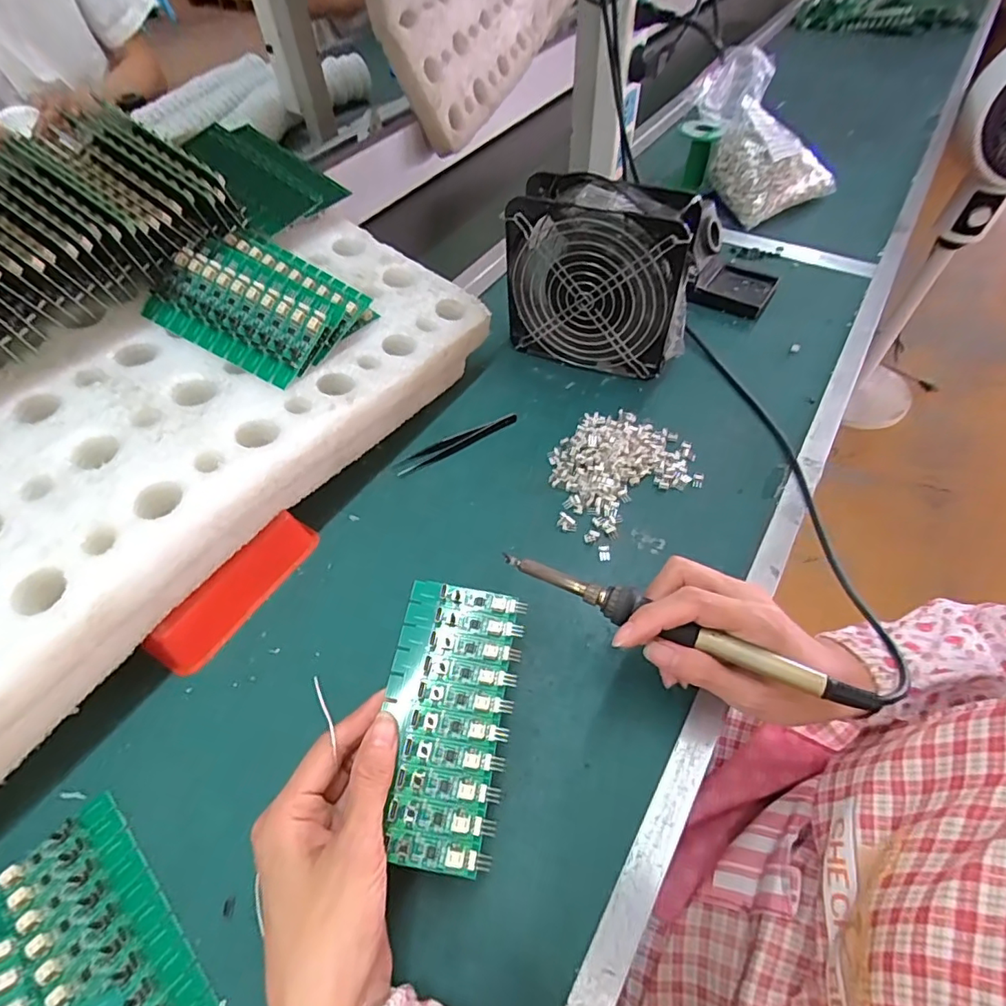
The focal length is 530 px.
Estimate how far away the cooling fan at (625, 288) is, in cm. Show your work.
Edges: (506, 247), (720, 247)
Real size parallel to the image plane ≈ 19.2 cm
Size in pixels = 720 − 506 = 214 px
Distance = focal length × real size ÷ size in pixels = 530 × 19.2 ÷ 214 = 47.6 cm
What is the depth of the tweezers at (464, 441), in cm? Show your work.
Edges: (396, 471), (517, 415)
Real size parallel to the image plane ≈ 11.7 cm
Size in pixels = √((517 − 396)² + (471 − 415)²) = 133 px
Distance = focal length × real size ÷ size in pixels = 530 × 11.7 ÷ 133 = 46.6 cm
